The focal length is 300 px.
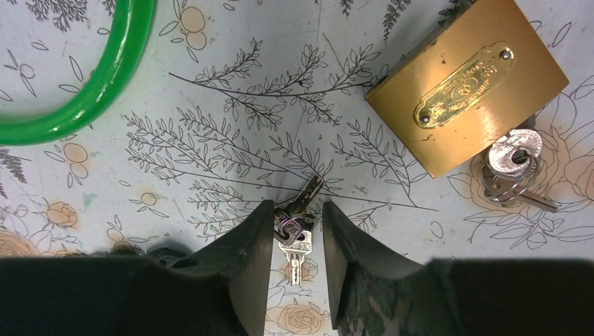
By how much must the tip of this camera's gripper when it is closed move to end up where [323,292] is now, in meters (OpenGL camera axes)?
(0.014, -0.051, -0.025)

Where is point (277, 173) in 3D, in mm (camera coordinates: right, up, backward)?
(-11, -1, -147)

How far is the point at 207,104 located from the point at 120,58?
39mm

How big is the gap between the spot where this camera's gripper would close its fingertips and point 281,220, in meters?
0.010

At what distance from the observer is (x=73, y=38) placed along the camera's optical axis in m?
0.131

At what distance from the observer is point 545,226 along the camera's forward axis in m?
0.143

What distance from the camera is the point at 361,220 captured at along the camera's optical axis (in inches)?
5.99

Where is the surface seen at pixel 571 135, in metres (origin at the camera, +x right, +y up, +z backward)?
(0.114, 0.015, -0.125)

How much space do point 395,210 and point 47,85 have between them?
17.6 cm

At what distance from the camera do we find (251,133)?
0.459 feet

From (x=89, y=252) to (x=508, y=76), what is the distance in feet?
0.754

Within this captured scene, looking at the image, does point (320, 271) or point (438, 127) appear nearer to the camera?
point (438, 127)

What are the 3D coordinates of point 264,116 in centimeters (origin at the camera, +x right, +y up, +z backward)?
(-1.6, 2.5, -13.6)

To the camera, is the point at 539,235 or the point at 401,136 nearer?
the point at 401,136

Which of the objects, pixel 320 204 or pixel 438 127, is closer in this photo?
pixel 438 127

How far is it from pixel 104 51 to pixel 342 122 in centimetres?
11.0

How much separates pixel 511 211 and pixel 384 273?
11.2cm

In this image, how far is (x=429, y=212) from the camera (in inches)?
5.77

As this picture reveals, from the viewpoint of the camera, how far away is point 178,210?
0.162 m

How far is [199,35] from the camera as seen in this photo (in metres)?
0.125

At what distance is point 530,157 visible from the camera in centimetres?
12.0

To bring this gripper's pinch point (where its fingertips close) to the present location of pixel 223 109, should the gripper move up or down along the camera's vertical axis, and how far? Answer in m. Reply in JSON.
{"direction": "up", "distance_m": 0.046}

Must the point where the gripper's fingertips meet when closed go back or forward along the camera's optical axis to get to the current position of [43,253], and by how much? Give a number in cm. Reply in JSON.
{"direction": "forward", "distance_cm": 3.7}

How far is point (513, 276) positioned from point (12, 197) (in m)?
0.233

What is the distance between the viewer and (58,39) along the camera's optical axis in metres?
0.132

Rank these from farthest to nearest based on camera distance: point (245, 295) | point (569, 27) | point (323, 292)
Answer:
point (323, 292) > point (569, 27) > point (245, 295)

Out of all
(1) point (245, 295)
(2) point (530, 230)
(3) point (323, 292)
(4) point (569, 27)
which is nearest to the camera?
(1) point (245, 295)
